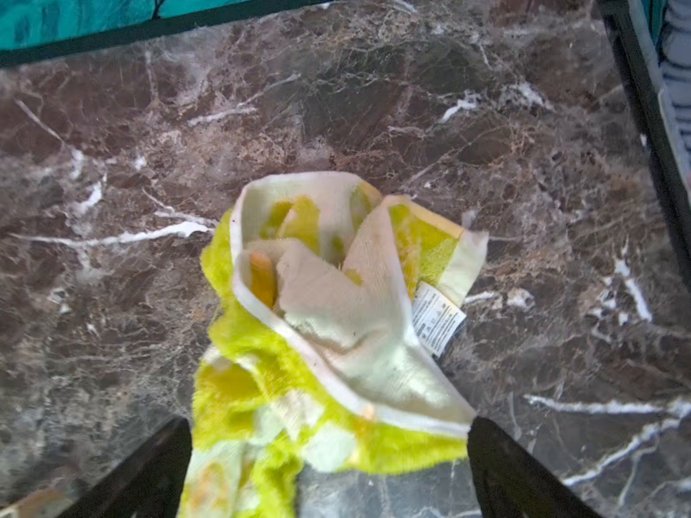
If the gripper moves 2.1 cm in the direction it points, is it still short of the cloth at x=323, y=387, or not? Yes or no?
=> yes
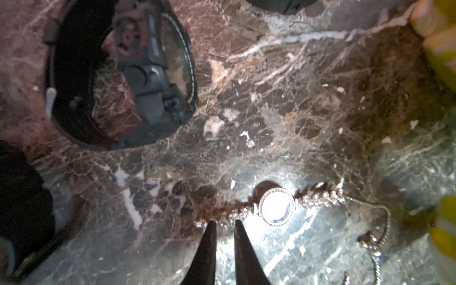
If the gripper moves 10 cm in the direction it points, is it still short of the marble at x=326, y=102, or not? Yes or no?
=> no
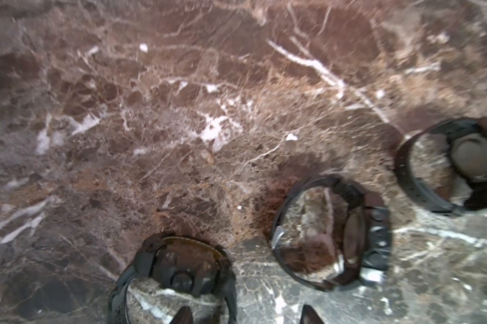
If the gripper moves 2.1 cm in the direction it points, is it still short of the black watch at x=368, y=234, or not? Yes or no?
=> yes
